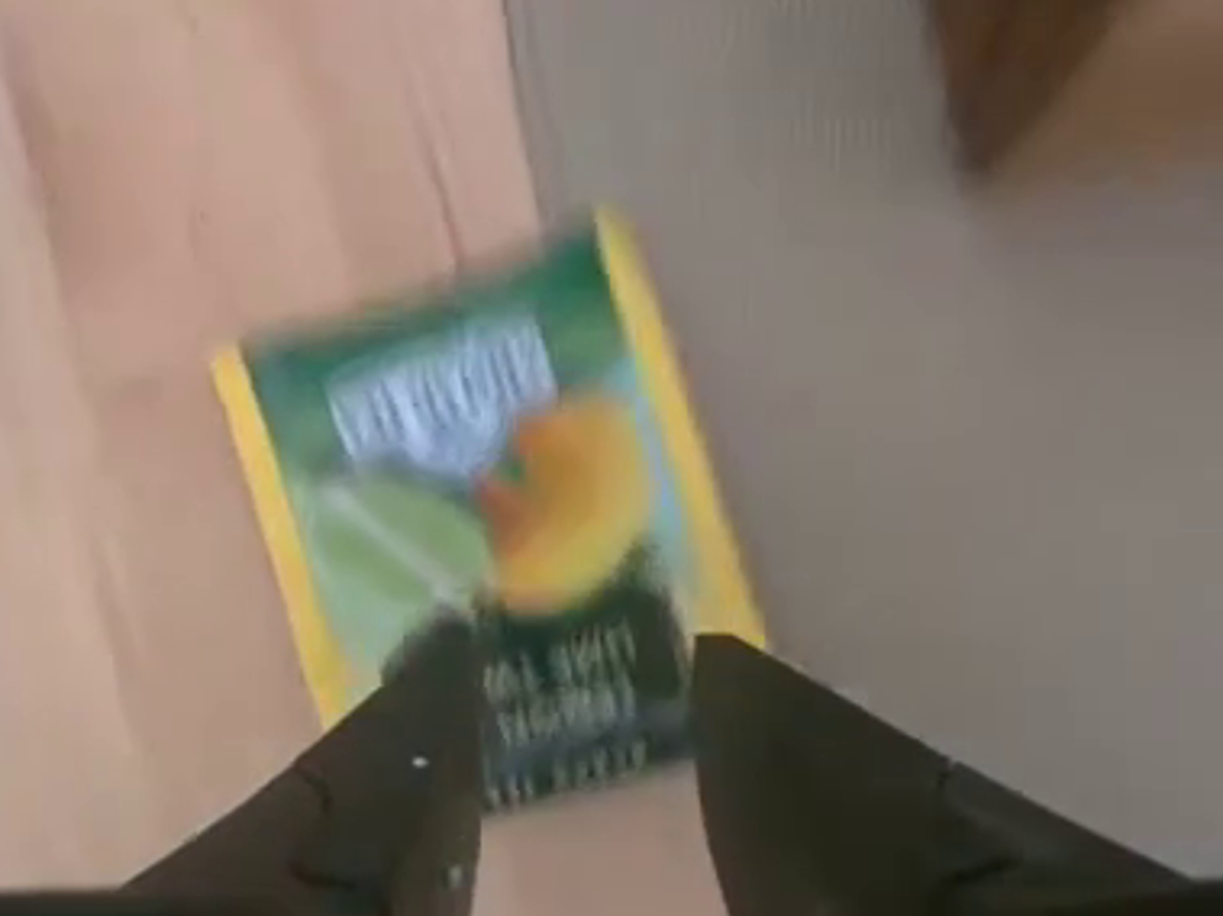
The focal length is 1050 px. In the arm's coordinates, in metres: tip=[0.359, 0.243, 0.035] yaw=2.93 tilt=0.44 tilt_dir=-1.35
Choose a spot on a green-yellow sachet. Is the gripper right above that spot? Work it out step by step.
Green-yellow sachet: at (482, 511)
Going straight down, the gripper lands at: (627, 641)
Error right in the picture ≈ -0.020 m
Error up in the picture ≈ 0.018 m
Picture right, in the arm's axes = (cos(yaw), sin(yaw)) = (cos(2.93), sin(2.93)) = (-0.978, 0.210)
Picture up, in the arm's axes = (-sin(yaw), cos(yaw)) = (-0.210, -0.978)
Move = error right × picture right + error up × picture up = -0.020 × (-0.978, 0.210) + 0.018 × (-0.210, -0.978) = (0.016, -0.022) m
Target = tip + move = (0.359, 0.243) + (0.016, -0.022) = (0.375, 0.221) m
Distance to move = √(0.016² + (-0.022)²) = 0.027 m
Lined up (within 0.02 m)? 0.027 ≥ 0.02, so no
